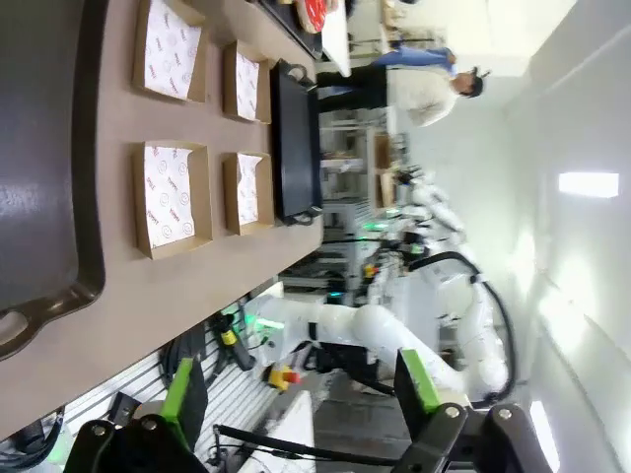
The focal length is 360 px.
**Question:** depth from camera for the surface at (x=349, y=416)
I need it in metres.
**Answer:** 4.12

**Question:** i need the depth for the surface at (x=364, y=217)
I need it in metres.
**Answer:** 2.99

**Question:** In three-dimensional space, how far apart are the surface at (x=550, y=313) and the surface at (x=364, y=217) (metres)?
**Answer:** 2.18

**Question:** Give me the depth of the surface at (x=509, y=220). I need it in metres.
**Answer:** 3.90

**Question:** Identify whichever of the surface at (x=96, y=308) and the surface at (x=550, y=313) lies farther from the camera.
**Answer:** surface at (x=550, y=313)

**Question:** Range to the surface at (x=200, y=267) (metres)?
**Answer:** 0.55

